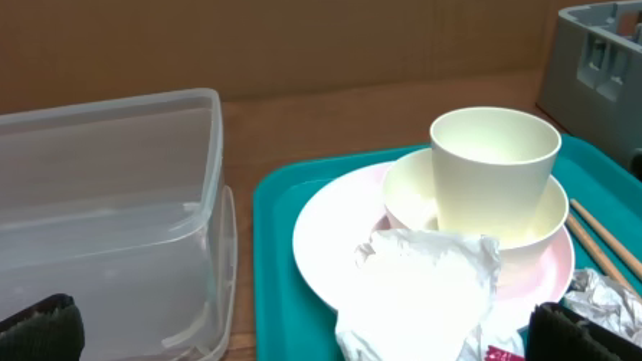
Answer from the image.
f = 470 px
forward reach from fingertips to the bowl near (409, 194):
0.240 m.
the cup near (495, 144) left or right of hand:
Right.
the bowl near (409, 194) L-R distance from jaws:
Right: 0.080 m.
the cup near (495, 144) distance from lens:
0.315 m.
